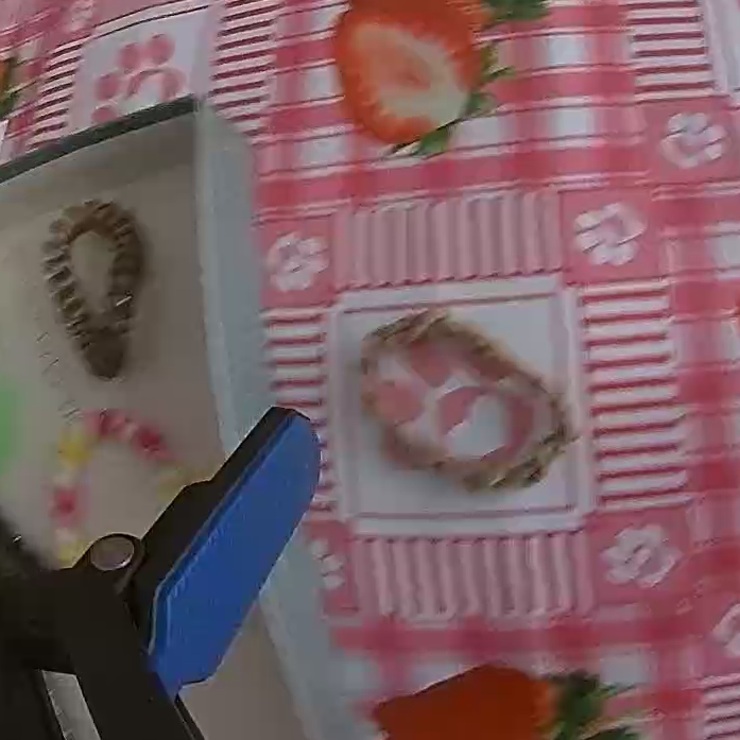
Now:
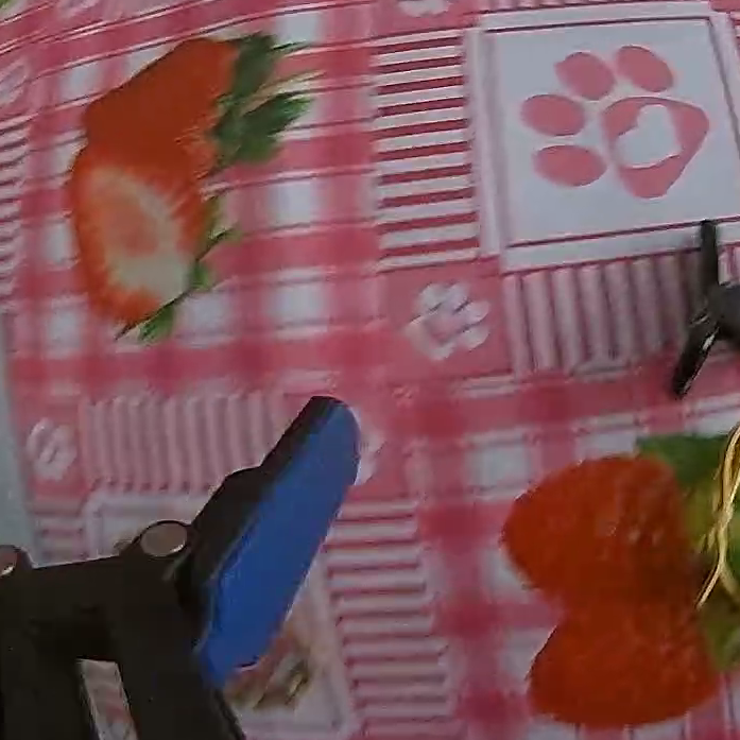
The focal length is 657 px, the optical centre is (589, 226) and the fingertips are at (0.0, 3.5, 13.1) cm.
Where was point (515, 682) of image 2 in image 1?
out of view
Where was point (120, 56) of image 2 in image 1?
out of view
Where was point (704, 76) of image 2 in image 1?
out of view
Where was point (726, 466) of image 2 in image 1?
out of view
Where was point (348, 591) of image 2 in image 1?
[604, 362]
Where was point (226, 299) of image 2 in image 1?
[503, 121]
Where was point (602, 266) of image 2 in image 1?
out of view
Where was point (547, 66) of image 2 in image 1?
out of view
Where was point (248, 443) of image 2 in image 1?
[521, 234]
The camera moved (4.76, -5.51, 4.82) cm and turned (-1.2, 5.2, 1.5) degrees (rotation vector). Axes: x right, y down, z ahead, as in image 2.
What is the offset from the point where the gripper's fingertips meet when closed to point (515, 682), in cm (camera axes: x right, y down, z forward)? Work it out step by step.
In image 1: out of view, so can't triangulate
Depth by eye ≈ 13.4 cm
Right of the camera ≈ -1.8 cm
Down from the camera ≈ 11.4 cm
From the fingertips = (right, down, depth) − fingertips = (-1.8, 11.4, 13.4) − (0.0, 3.5, 13.1) = (-1.8, 7.9, 0.3) cm
Between the fingers? no
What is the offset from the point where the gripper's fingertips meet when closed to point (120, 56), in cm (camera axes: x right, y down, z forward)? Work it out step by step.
In image 1: out of view, so can't triangulate
Depth by eye ≈ 16.3 cm
Right of the camera ≈ -14.8 cm
Down from the camera ≈ -5.3 cm
From the fingertips = (right, down, depth) − fingertips = (-14.8, -5.3, 16.3) − (0.0, 3.5, 13.1) = (-14.8, -8.8, 3.2) cm
Between the fingers? no
